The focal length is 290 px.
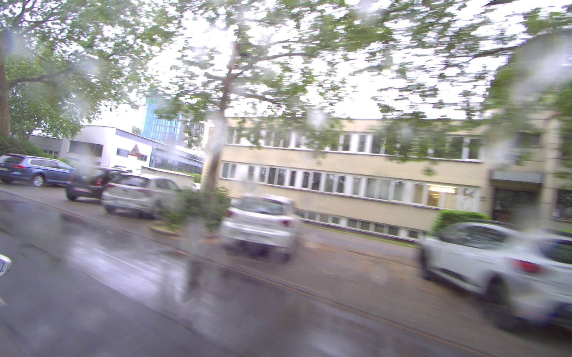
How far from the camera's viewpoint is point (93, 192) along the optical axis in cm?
1141

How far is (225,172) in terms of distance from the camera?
2528cm

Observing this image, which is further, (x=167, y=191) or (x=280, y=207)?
(x=167, y=191)

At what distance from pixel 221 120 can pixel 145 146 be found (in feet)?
213

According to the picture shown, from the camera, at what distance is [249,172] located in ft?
80.1

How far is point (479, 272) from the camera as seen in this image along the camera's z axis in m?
5.13

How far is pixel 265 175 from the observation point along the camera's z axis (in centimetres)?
2411

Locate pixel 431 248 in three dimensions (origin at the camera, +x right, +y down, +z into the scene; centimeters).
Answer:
(340, 140, 691)

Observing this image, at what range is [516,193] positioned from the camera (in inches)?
640

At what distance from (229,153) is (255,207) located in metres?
18.6

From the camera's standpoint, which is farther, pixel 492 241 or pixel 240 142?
pixel 240 142

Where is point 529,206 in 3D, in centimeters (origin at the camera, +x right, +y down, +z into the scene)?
(1318, 102, 1600)

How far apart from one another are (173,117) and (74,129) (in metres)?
45.1

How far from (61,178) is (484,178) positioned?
23044 millimetres

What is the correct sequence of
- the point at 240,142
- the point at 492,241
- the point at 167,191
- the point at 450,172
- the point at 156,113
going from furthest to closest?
the point at 240,142 → the point at 450,172 → the point at 156,113 → the point at 167,191 → the point at 492,241

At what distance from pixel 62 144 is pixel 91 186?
61.8 meters

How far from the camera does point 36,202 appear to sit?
1046 cm

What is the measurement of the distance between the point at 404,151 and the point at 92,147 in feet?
250

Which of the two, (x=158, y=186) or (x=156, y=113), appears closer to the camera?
(x=158, y=186)

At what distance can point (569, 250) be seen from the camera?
14.1ft

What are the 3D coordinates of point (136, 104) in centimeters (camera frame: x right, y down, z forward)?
(-690, -359, 1344)

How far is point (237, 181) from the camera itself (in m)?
24.0

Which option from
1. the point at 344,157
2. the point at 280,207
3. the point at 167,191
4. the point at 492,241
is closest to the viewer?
the point at 492,241
